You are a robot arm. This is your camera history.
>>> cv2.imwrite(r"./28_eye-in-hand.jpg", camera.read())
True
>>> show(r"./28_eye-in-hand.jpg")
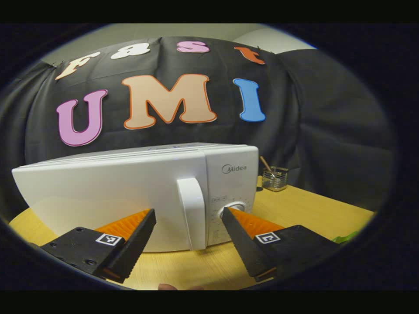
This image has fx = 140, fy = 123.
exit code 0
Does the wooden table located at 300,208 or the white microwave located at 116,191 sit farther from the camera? The wooden table is further.
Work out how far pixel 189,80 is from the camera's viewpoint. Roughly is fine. Its depth is about 48 centimeters.
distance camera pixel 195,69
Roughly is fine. 48 centimeters.
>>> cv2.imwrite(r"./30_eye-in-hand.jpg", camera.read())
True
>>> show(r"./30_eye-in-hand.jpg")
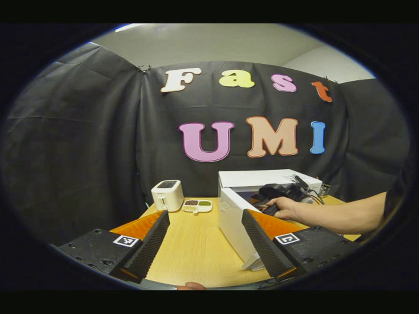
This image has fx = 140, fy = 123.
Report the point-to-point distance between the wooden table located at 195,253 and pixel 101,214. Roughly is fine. Around 55 centimeters.
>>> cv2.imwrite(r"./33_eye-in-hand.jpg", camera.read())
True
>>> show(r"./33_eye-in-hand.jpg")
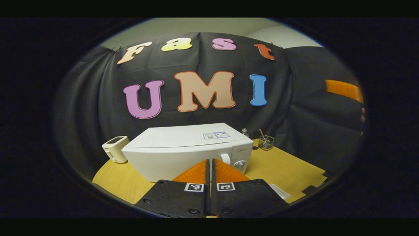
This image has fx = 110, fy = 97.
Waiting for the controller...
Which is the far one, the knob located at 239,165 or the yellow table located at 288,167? My answer is the yellow table.
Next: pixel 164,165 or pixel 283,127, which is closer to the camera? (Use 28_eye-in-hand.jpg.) Pixel 164,165 is closest.
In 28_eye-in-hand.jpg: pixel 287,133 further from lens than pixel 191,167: yes
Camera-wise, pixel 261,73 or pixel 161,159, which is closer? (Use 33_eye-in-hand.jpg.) The closer one is pixel 161,159.
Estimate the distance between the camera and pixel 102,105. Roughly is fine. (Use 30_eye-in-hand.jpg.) The camera is 51 centimeters from pixel 102,105.
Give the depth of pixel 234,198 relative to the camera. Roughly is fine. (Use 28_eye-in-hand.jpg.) Maybe 17 centimeters.
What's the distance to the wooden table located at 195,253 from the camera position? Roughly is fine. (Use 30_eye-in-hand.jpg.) Approximately 37 centimeters.
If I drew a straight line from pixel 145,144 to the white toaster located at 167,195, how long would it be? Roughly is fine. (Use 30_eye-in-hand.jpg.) roughly 41 centimeters
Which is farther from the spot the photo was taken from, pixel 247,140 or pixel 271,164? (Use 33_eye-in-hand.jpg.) Pixel 271,164 is further.
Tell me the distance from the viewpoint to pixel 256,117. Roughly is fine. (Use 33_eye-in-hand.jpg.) I'd estimate 70 centimeters.
